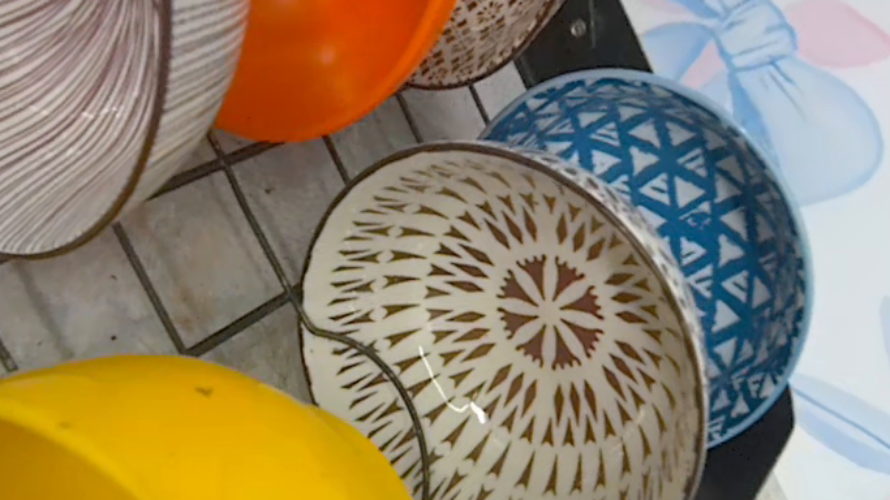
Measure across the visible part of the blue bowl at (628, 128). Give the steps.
Real size ≈ 10.4 cm
Edges: (571, 74), (792, 373)
Size in the image = √((792 − 571)² + (373 − 74)²) = 372 px
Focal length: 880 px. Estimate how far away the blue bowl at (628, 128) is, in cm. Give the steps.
Distance from the camera = focal length × real size ÷ size in the image = 880 × 10.4 ÷ 372 = 24.6 cm
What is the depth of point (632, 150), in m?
0.262
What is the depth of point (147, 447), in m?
0.124
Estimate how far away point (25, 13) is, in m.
0.201
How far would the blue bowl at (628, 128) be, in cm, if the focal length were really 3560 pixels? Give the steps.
Distance from the camera = focal length × real size ÷ size in the image = 3560 × 10.4 ÷ 372 = 99.5 cm
